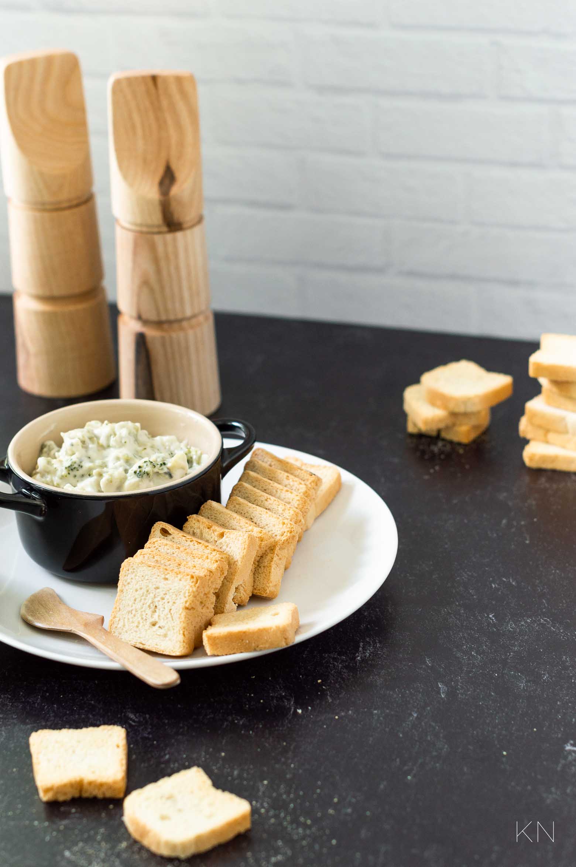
**Which is farther out, the creamy broccoli dip at (113, 459) or the rusk bread slice at (184, 815)?**
The creamy broccoli dip.

**Report the depth value at the stack of toast slices at (224, 564). Measure in meters. A rough figure will do.**
Around 0.64 m.

**How much is the distance from the creamy broccoli dip at (113, 459) to the wooden pepper grinder at (160, 240), in meters? A rough figure will do.**
Around 0.18 m.

**ok so the spot at (571, 523) and the spot at (393, 255), which one is further away from the camera in this shot**
The spot at (393, 255).

**Where along the depth axis is the wooden pepper grinder at (160, 240), counting from the camera, in meters? A rough figure will do.**
Around 0.82 m.

**distance camera the spot at (561, 230)
Measure in meters. A rough figure will do.**
Around 1.03 m.

